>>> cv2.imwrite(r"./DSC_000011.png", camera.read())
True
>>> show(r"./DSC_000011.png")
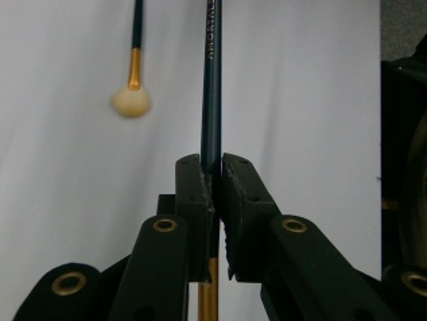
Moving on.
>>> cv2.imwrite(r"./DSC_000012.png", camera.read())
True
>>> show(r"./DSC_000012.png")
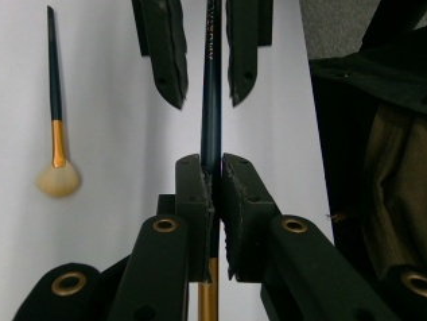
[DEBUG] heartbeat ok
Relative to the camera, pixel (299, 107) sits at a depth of 22 cm.
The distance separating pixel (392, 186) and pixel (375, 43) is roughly 24 cm.
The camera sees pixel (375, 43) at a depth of 42 cm.
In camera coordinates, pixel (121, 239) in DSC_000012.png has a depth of 19 cm.
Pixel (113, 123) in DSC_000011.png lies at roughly 21 cm from the camera.
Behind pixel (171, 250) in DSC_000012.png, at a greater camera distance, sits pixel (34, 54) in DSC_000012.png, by 16 cm.
